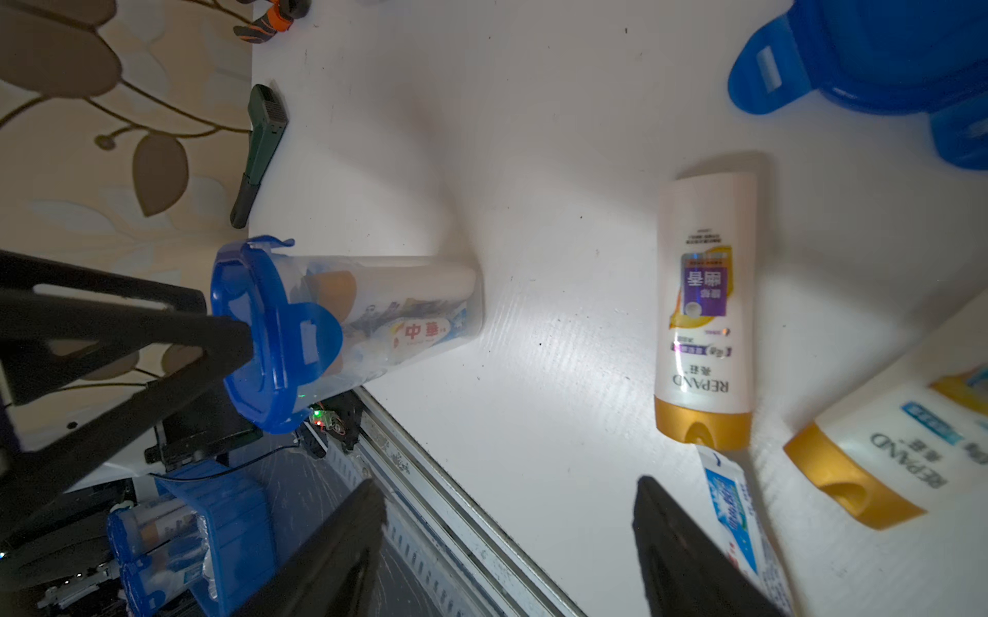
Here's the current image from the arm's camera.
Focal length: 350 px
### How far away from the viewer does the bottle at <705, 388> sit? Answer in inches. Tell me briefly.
Relative to the camera, the bottle at <705, 388> sits at a depth of 6.2 in.

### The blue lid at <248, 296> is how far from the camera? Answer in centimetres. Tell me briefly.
Measured from the camera, the blue lid at <248, 296> is 14.9 cm away.

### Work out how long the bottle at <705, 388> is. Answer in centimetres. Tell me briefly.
The longest measurement of the bottle at <705, 388> is around 11.6 cm.

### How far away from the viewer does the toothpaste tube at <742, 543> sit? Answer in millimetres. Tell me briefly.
The camera is separated from the toothpaste tube at <742, 543> by 165 mm.

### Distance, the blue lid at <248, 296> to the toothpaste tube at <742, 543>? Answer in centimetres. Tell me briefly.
The blue lid at <248, 296> and the toothpaste tube at <742, 543> are 25.0 cm apart.

